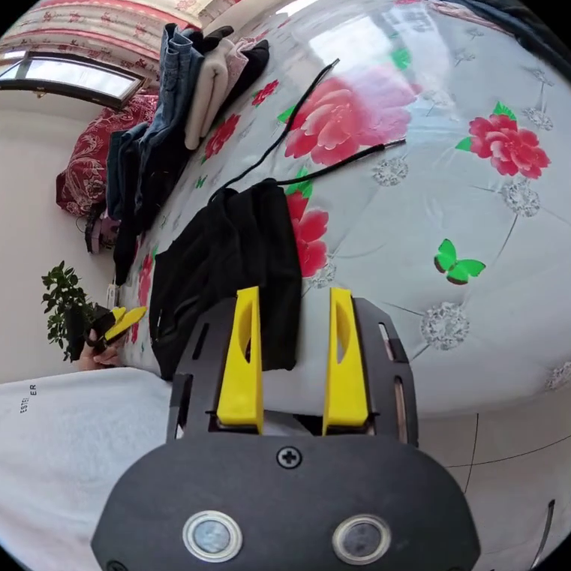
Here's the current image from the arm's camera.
Question: Please give distance of the surface at (332, 217) from the surface at (449, 239). A rough figure will do.
Answer: Approximately 11 cm.

Question: Please give distance of the surface at (419, 319) from the surface at (308, 350). A rough figure will do.
Answer: Approximately 10 cm.

Question: Please give distance of the surface at (262, 153) from the surface at (377, 296). A rough figure will do.
Answer: Approximately 28 cm.

Question: So how far away from us is the surface at (449, 239) in this picture? A rough figure will do.
Answer: Approximately 13 cm.

Question: Which sits in front relative to the camera, the surface at (332, 217) or the surface at (367, 267)?
Answer: The surface at (367, 267).

